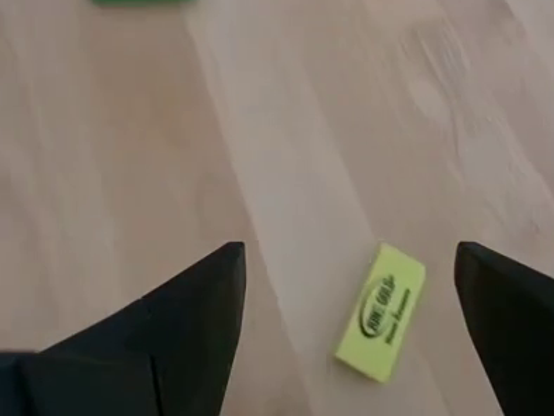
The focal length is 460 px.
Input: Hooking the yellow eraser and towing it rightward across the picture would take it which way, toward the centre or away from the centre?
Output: Away from the centre
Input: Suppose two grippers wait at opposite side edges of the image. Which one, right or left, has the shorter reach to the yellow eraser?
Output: Right
